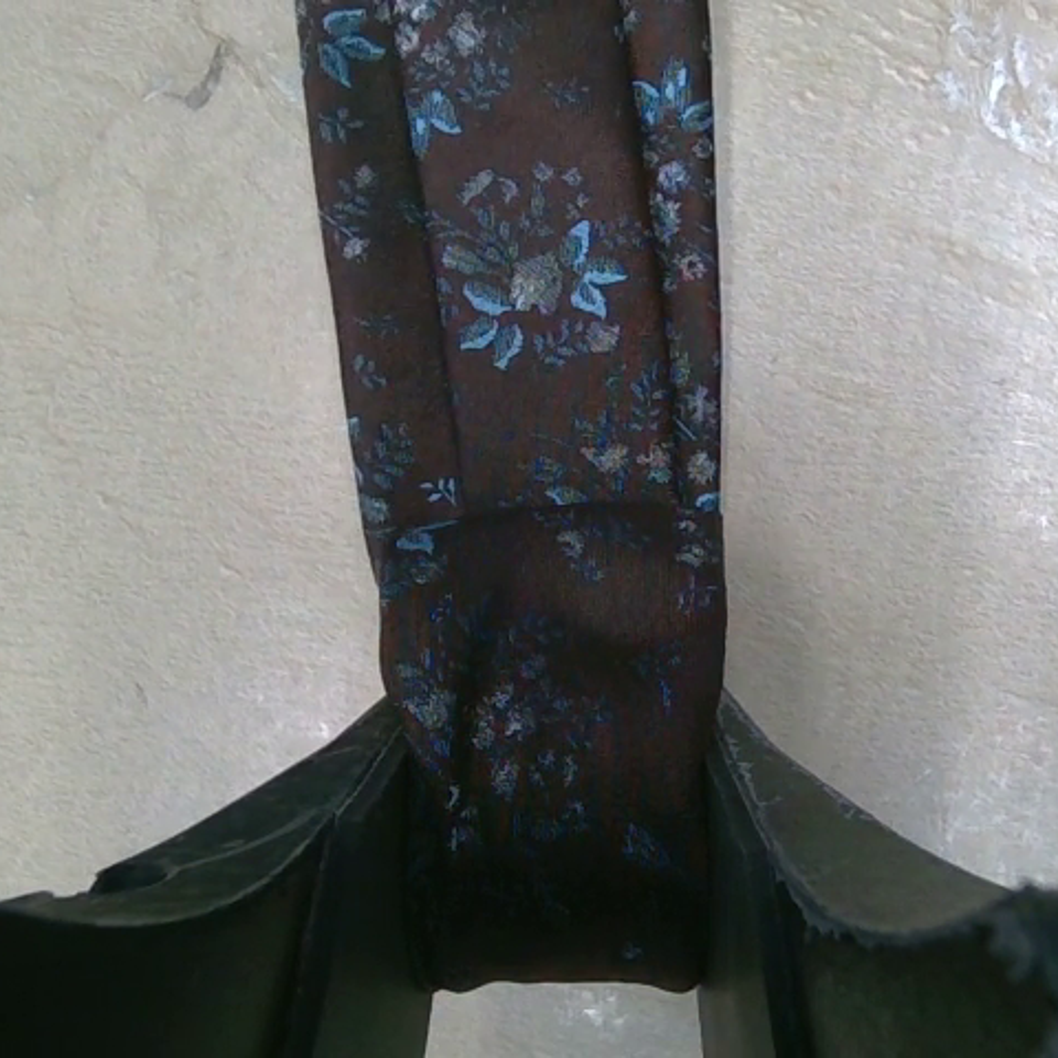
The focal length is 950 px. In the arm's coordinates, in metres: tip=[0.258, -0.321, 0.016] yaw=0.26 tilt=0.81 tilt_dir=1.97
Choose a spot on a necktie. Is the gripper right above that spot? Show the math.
Necktie: pixel (505, 111)
Spot straight below the gripper: (571, 689)
Offset right in the picture ≈ -0.011 m
Offset up in the picture ≈ 0.089 m
Picture right, in the arm's axes = (cos(yaw), sin(yaw)) = (cos(0.26), sin(0.26)) = (0.966, 0.257)
Picture up, in the arm's axes = (-sin(yaw), cos(yaw)) = (-0.257, 0.966)
Move = offset right × picture right + offset up × picture up = -0.011 × (0.966, 0.257) + 0.089 × (-0.257, 0.966) = (-0.033, 0.083) m
Target = tip + move = (0.258, -0.321) + (-0.033, 0.083) = (0.225, -0.238) m
Distance to move = √((-0.033)² + 0.083²) = 0.089 m
Lined up (within 0.02 m)? 0.089 ≥ 0.02, so no
